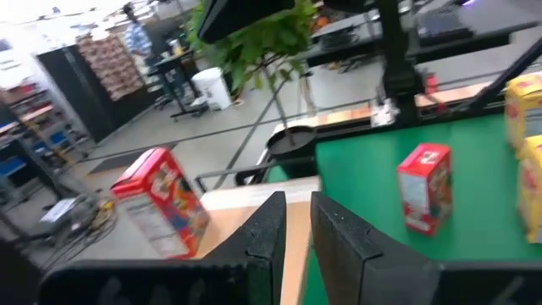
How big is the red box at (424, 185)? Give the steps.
Physical span ~ 13.6 cm
Edge pixels: (423, 143), (426, 234)
Apparent span = sqrt((426 - 423)**2 + (234 - 143)**2) = 91 px
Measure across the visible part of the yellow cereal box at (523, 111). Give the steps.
Physical span ~ 10.9 cm
Edge pixels: (523, 75), (523, 141)
Apparent span = 141 - 75 = 66 px
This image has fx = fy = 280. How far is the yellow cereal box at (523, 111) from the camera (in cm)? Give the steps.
Distance from the camera = focal length * physical span / apparent span = 280 * 10.9 / 66 = 46.2 cm
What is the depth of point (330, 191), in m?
0.578
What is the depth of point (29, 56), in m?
3.879
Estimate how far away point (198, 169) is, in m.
2.811
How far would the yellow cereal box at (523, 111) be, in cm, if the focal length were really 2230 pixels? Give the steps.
Distance from the camera = focal length * physical span / apparent span = 2230 * 10.9 / 66 = 368.3 cm
